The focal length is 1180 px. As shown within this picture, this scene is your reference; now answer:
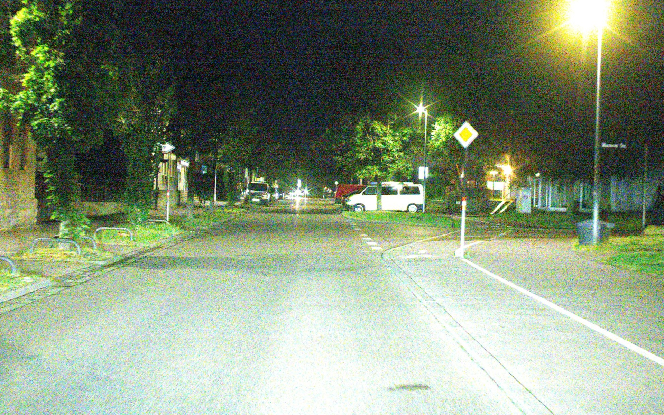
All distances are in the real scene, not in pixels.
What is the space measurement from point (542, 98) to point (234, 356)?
4084 centimetres

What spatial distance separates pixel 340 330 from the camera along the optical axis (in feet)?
42.4

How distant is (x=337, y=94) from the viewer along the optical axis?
70.3 m

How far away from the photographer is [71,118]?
2381cm

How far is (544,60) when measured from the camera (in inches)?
1992

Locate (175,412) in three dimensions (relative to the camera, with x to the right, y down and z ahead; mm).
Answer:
(-1061, 1429, 8145)

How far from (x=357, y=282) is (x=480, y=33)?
48.6 metres

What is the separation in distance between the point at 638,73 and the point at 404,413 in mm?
42262

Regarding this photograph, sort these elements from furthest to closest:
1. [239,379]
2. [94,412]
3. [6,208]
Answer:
[6,208]
[239,379]
[94,412]

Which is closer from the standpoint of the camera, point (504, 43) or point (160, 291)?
point (160, 291)

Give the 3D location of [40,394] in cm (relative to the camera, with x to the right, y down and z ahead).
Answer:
(-212, 139, 868)

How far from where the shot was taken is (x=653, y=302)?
53.6ft

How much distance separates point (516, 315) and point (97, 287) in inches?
274

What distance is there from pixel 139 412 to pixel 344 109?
62463 millimetres

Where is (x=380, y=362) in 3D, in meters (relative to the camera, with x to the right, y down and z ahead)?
(0.45, 1.41, 10.53)

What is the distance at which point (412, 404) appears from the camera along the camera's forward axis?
849 cm

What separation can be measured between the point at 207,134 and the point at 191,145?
838 millimetres

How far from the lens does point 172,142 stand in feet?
126

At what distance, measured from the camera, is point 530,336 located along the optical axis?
12.3 m

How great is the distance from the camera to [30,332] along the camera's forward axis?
12499mm

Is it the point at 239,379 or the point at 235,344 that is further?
the point at 235,344

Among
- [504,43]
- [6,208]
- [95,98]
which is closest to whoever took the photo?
[95,98]

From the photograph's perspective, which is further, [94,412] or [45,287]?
[45,287]
